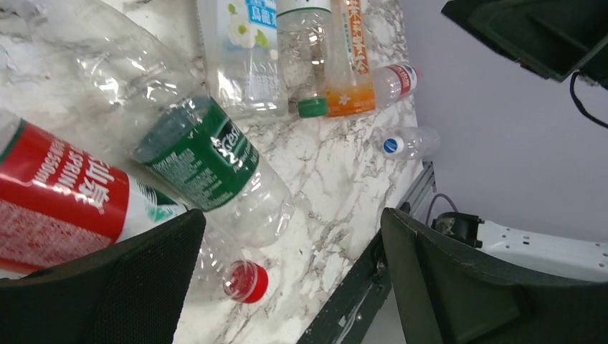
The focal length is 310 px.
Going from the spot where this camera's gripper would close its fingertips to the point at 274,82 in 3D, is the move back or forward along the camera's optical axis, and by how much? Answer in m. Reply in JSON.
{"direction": "forward", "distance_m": 0.087}

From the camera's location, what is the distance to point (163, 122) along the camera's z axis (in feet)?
0.59

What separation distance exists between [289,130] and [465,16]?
211 mm

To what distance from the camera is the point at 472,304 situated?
0.07m

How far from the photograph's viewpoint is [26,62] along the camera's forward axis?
169mm

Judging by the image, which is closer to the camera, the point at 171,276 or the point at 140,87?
the point at 171,276

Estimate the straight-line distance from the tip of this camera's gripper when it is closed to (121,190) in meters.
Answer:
0.09

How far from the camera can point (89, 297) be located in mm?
68

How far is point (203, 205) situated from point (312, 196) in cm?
19.3

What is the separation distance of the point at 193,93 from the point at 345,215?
31.5 cm

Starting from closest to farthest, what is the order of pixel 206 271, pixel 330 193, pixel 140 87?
1. pixel 140 87
2. pixel 206 271
3. pixel 330 193

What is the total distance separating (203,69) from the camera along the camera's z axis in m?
0.26

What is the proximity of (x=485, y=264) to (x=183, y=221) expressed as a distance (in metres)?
0.10

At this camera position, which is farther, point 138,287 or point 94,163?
point 94,163

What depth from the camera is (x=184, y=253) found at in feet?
0.41

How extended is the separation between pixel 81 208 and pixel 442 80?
2.476ft

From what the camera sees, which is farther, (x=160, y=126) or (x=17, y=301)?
(x=160, y=126)

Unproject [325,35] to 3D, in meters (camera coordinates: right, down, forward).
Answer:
(0.020, -0.149, 0.327)

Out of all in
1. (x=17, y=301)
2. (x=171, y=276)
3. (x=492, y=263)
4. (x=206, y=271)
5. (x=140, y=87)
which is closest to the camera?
(x=17, y=301)

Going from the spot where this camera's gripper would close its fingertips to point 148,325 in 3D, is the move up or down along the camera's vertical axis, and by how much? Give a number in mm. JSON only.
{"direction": "down", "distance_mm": 28}

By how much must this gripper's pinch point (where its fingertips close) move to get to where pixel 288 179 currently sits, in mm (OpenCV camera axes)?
(-13, -15, 203)

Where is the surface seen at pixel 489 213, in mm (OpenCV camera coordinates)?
(465, 95, 785)

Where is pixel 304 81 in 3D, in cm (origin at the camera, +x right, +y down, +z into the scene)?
(-0.3, -11.5, 37.6)

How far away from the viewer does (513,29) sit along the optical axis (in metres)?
0.23

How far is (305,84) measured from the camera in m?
0.38

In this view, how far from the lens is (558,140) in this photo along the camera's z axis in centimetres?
64.6

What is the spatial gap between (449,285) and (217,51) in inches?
8.40
